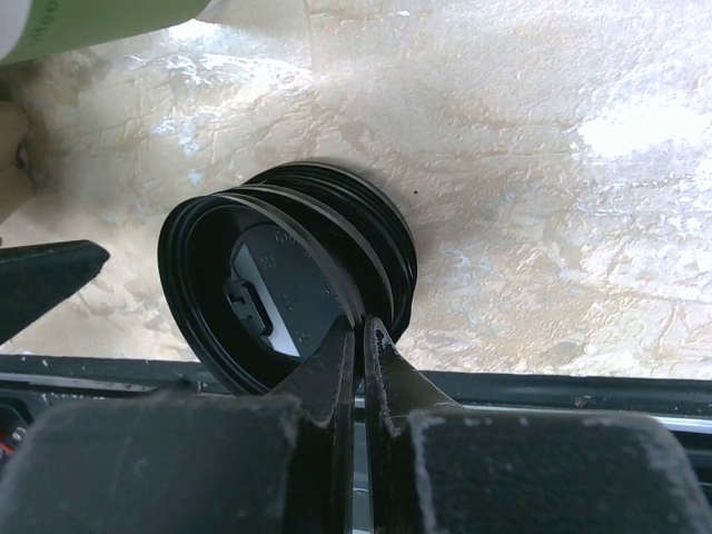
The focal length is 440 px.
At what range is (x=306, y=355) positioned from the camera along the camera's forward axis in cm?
17.2

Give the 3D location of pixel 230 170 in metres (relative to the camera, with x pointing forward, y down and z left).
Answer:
(0.213, -0.050, 0.065)

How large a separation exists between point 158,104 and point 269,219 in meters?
0.109

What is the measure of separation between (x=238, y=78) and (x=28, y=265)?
10.9 centimetres

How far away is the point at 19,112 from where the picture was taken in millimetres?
232

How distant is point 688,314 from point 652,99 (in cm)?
9.0

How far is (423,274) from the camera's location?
0.209 meters

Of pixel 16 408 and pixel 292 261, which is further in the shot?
pixel 16 408

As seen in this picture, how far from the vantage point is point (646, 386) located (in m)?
0.203

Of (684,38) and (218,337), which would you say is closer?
(684,38)

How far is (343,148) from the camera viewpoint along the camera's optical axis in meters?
0.189

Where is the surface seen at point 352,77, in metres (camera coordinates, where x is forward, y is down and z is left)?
(0.173, -0.078, 0.005)

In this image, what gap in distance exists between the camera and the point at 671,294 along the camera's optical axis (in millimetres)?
177

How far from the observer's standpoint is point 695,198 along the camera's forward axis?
0.157 m

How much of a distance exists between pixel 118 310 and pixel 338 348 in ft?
0.823

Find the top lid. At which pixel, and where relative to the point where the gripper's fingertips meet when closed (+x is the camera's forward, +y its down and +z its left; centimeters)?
[261,295], offset (2.0, -1.0, 3.8)

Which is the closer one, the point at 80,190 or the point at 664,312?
the point at 664,312

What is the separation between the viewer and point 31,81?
224 millimetres
